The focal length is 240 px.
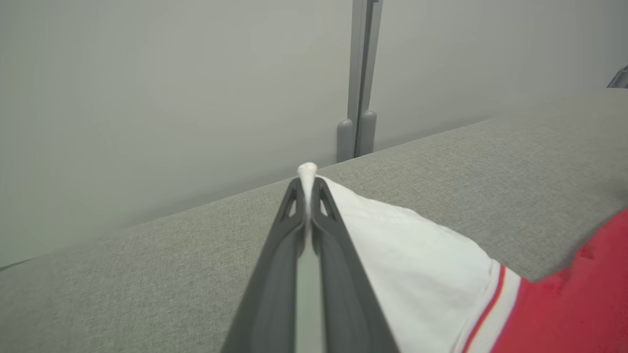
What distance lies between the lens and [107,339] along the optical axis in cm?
15.9

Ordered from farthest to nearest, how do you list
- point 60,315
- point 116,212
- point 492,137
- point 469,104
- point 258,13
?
point 469,104
point 116,212
point 258,13
point 492,137
point 60,315

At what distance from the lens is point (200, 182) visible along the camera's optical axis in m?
0.495

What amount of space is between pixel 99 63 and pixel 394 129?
22.18 inches

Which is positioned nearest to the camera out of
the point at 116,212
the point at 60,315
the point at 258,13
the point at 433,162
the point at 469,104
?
the point at 60,315

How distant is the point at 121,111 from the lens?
13.61 inches

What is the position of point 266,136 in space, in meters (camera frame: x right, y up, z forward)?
(-0.094, 0.067, 0.480)

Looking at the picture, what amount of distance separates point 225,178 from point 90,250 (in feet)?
0.981

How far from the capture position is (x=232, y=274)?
0.189 m

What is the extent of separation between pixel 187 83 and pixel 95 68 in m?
0.114

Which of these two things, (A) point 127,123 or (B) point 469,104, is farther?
(B) point 469,104

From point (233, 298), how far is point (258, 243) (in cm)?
4.7

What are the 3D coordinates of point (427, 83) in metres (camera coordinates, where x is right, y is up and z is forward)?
(0.254, 0.191, 0.526)

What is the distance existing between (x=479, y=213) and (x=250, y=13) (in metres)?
0.382

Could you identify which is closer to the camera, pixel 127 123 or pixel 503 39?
pixel 127 123

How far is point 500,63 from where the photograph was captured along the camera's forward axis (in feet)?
1.808

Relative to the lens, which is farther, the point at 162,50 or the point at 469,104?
the point at 469,104

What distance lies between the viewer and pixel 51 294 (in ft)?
0.612

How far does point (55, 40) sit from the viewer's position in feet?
0.977

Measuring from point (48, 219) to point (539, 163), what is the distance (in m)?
0.763

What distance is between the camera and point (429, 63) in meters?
0.494

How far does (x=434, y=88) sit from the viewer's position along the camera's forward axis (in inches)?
21.33

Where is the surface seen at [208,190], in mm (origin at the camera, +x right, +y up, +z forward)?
(-223, -44, 512)
